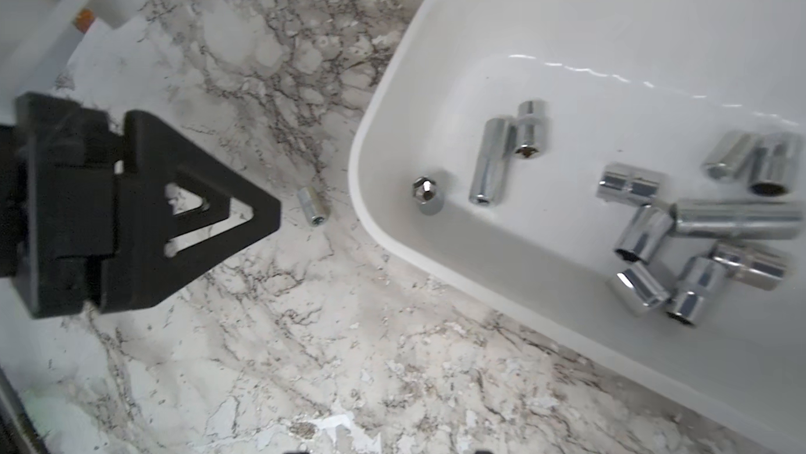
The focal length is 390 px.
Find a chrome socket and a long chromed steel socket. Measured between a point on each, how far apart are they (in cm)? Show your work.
Chrome socket: at (700, 286), depth ≈ 18.4 cm
Long chromed steel socket: at (704, 218), depth ≈ 19.0 cm
Offset in the image plane ≈ 3.1 cm
Depth offset = 19.0 - 18.4 = 0.6 cm
Total distance = √(offset in the image plane² + depth offset²) = √(3.1² + 0.6²) = 3.2 cm
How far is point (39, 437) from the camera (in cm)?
31.9
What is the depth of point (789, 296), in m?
0.182
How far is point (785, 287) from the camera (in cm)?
18.3
